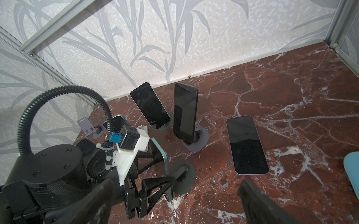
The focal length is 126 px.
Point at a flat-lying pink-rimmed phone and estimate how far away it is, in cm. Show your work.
Position in the image: (246, 143)
Edges: (241, 116), (253, 174)
Span in pixels = √((253 - 241)² + (174 - 116)²) = 59 px
Real span ≈ 14.4 cm
Depth = focal length × real span / span in pixels = 126 × 14.4 / 59 = 30.8 cm
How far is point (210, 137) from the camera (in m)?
0.38
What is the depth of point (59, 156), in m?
0.17
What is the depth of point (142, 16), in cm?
46.1
